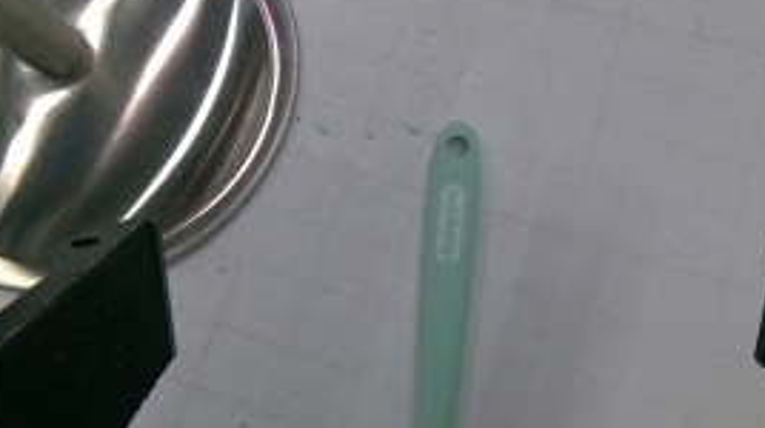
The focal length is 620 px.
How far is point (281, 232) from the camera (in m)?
0.197
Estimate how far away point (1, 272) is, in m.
0.195
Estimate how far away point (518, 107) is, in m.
0.203
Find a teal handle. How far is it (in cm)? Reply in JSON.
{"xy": [443, 281], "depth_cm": 18.8}
